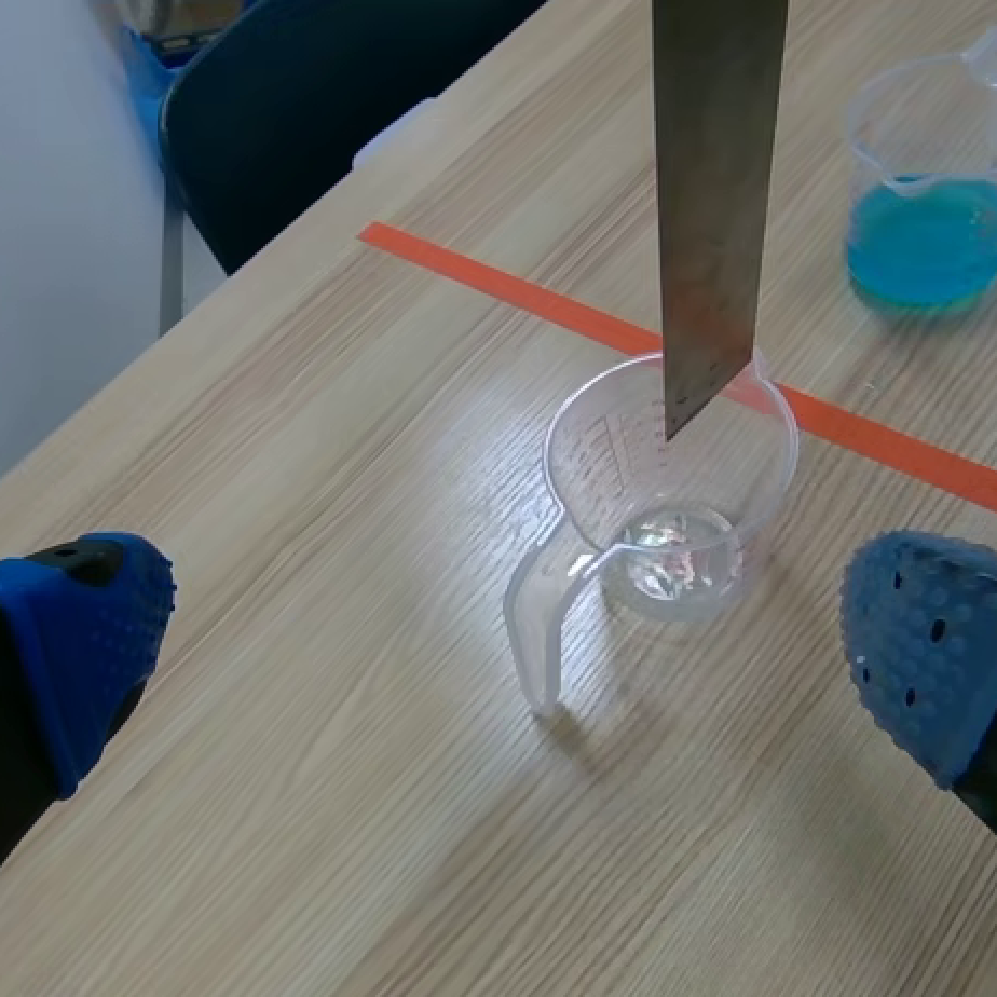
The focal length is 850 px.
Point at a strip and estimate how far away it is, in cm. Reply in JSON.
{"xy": [905, 454], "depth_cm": 38.5}
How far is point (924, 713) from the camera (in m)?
0.087
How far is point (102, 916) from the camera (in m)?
0.370
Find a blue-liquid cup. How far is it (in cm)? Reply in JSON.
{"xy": [959, 139], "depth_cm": 42.7}
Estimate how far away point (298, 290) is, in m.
0.573
